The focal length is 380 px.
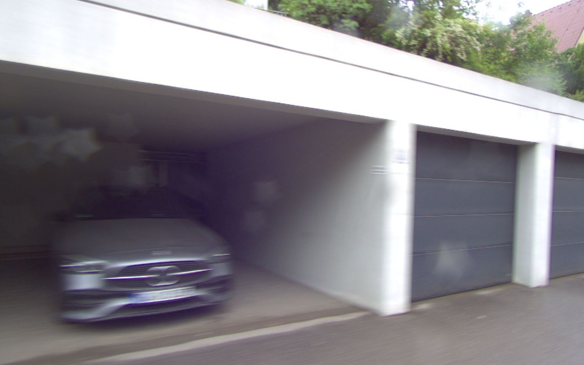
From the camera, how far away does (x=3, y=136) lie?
6.82 metres

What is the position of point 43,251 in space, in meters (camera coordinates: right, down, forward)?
(-4.87, 1.30, 7.08)

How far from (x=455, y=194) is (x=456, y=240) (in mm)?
662

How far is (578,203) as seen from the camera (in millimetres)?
7933

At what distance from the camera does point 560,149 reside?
7.48 metres

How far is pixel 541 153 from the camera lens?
258 inches

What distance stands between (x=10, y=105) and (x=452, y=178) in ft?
20.3

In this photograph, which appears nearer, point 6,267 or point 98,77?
point 98,77

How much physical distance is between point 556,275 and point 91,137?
944 cm

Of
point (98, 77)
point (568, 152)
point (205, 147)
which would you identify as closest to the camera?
point (98, 77)

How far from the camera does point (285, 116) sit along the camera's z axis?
576 cm

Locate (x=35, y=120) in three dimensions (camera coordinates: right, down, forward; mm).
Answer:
(-4115, -966, 5882)

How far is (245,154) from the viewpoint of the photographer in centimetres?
744

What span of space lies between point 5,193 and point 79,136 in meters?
1.69

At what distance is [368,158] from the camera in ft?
15.4

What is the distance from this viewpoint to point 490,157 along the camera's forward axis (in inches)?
247

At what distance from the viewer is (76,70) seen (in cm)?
277

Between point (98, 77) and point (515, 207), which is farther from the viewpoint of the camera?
point (515, 207)

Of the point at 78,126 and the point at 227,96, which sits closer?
the point at 227,96

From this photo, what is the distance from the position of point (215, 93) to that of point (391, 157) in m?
2.16

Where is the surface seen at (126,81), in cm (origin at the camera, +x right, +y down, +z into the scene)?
(-136, -79, 307)

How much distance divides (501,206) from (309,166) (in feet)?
11.0

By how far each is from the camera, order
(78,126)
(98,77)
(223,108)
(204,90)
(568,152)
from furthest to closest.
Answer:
(568,152) → (78,126) → (223,108) → (204,90) → (98,77)
